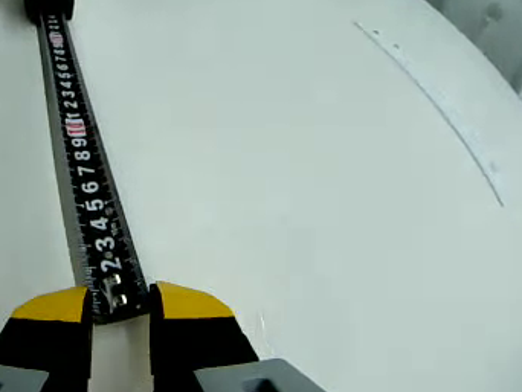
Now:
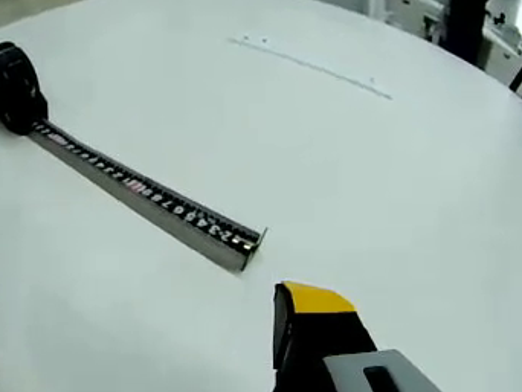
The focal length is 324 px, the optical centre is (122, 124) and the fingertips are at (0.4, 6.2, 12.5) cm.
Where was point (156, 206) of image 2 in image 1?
[69, 167]
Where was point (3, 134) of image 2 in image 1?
[20, 19]
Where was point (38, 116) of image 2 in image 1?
[60, 10]
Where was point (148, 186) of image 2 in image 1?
[88, 136]
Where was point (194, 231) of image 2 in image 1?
[81, 229]
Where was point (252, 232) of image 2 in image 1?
[143, 285]
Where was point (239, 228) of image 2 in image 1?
[132, 265]
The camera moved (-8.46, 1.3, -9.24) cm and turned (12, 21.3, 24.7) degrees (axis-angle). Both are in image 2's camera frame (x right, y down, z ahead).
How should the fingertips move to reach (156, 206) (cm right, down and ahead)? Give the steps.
Same point in image 1: (69, 167)
Lens distortion: small
Without the rotation = (69, 167) rotated by (-12, -21.3, -24.7) degrees = (-28, 300)
Disparity in x = -28 - 156 = -184 px
Pixels from centre = -28 - 122 = -150 px
Depth = (focal length × move right - pixels from centre × move ahead) / disparity = (324 × (-8.46) - (-150) × (-9.24)) / (-184) = (-2741.04 - 1386) / (-184) = -4127.04 / (-184) = 22.4 cm
Right of the camera ≈ 2.4 cm
Down from the camera ≈ 5.9 cm
Offset = (right, down, depth) - fingertips = (2.4, 5.9, 22.4) - (0.4, 6.2, 12.5) = (2.0, -0.3, 9.9) cm
Between the fingers? no
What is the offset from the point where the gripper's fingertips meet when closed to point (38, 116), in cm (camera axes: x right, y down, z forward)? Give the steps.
Same point in image 1: (60, 10)
Lens distortion: small
Without the rotation = (60, 10) rotated by (-12, -21.3, -24.7) degrees = (-108, 136)
Disparity in x = -108 - 38 = -146 px
Pixels from centre = -108 - 122 = -230 px
Depth = (focal length × move right - pixels from centre × move ahead) / disparity = (324 × (-8.46) - (-230) × (-9.24)) / (-146) = (-2741.04 - 2125.2) / (-146) = -4866.24 / (-146) = 33.3 cm
Right of the camera = (x - centre x) × depth / focal length = (38 - 122) × 33.3 / 324 = -8.6 cm
Down from the camera = (y - centre y) × depth / focal length = (116 - 124) × 33.3 / 324 = -0.8 cm
Offset = (right, down, depth) - fingertips = (-8.6, -0.8, 33.3) - (0.4, 6.2, 12.5) = (-9.0, -7.0, 20.8) cm
Between the fingers? no
